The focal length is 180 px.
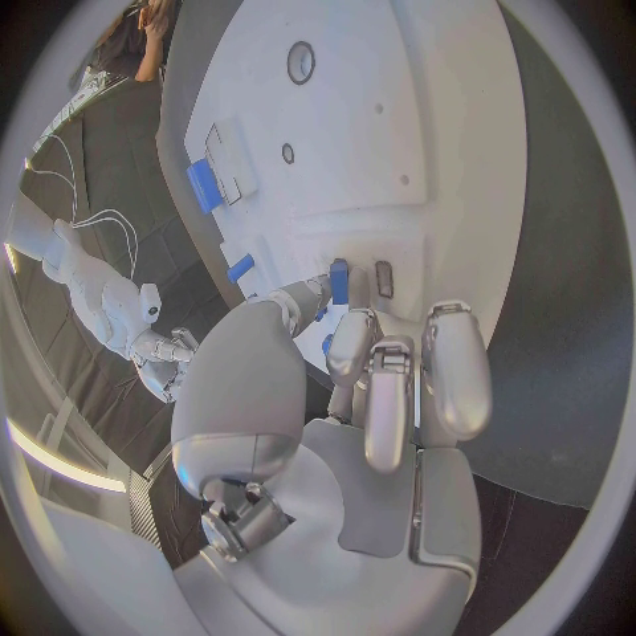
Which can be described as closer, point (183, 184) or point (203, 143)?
point (203, 143)

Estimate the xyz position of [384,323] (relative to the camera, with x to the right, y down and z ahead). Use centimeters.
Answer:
(5.5, 0.3, 15.1)

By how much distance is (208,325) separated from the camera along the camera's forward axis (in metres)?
1.11

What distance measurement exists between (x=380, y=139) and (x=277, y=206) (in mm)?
111

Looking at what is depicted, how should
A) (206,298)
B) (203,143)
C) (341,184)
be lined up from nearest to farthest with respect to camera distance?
(341,184)
(203,143)
(206,298)

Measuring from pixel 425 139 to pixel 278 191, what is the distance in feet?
0.39

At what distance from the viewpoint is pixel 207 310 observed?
42.66 inches

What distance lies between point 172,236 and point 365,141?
3.732 ft

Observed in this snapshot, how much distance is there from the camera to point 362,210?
10.6cm

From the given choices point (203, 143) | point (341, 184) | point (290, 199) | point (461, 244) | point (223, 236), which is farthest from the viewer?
point (223, 236)

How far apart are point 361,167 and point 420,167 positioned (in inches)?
1.29

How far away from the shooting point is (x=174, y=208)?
733 mm

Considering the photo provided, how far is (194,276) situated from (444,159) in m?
1.23

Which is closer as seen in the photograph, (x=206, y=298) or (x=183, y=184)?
(x=183, y=184)

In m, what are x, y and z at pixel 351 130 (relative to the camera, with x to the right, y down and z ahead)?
(0.016, -0.080, 0.075)

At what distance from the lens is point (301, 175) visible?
11.2 centimetres

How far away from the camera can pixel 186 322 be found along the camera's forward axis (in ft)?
3.12

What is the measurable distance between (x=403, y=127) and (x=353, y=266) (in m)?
0.08

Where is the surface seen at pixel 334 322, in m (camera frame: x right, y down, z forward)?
(0.015, 0.002, 0.205)

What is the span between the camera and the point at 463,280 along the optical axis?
0.09 metres

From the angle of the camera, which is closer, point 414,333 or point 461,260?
point 461,260

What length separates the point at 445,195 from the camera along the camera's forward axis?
0.07m

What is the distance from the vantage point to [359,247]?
0.382 ft
